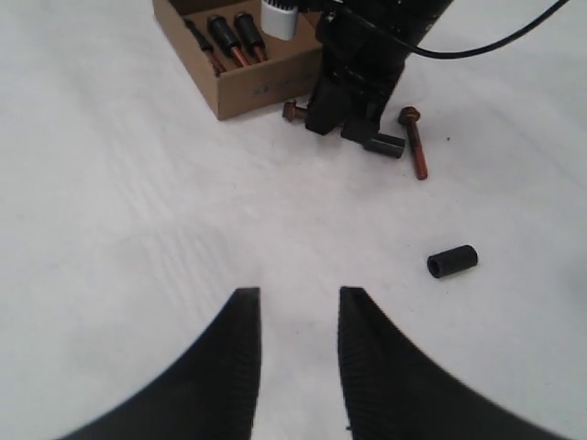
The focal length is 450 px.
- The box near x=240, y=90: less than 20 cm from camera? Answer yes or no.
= no
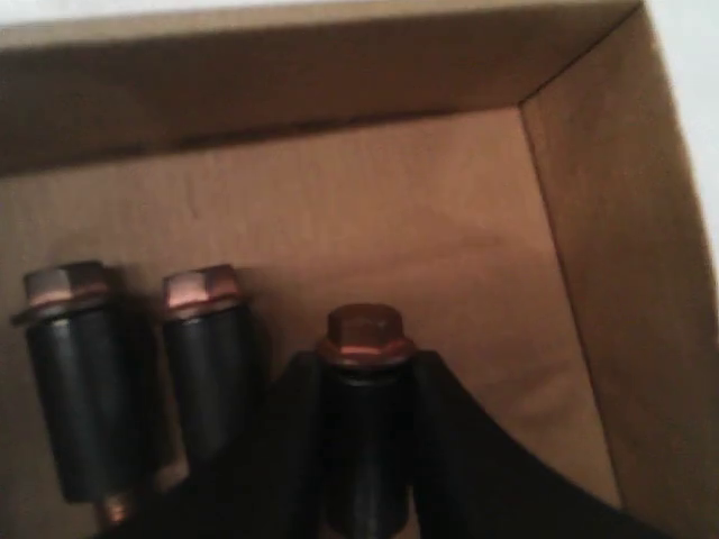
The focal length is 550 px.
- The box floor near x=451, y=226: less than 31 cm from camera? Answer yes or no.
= yes
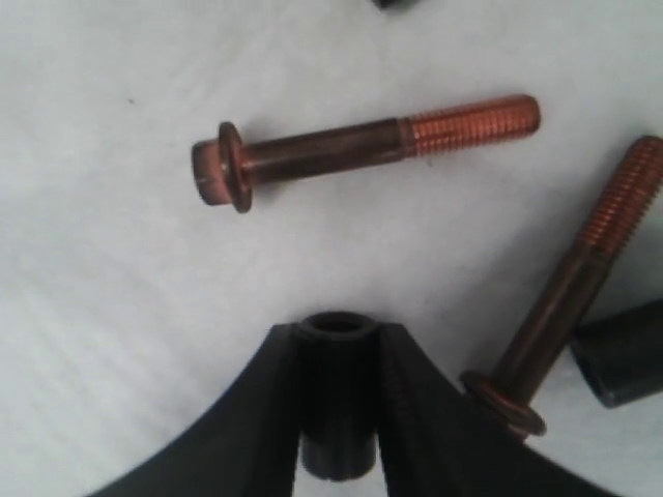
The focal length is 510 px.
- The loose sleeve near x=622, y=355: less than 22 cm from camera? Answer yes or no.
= yes
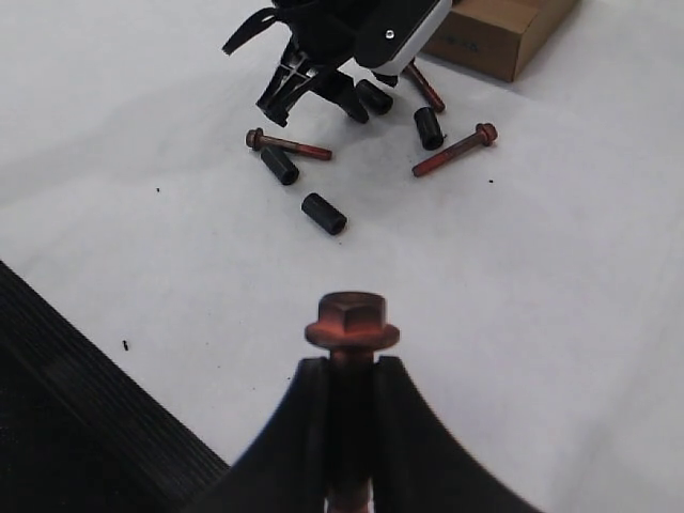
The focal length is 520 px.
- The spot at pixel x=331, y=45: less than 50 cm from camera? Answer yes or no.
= yes
